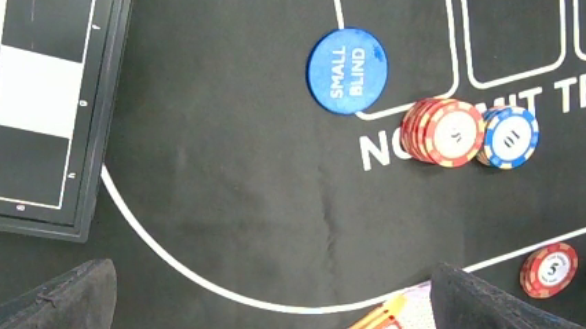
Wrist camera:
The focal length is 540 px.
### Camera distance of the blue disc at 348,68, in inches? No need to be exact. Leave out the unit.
12

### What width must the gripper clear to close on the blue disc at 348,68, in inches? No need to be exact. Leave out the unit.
2

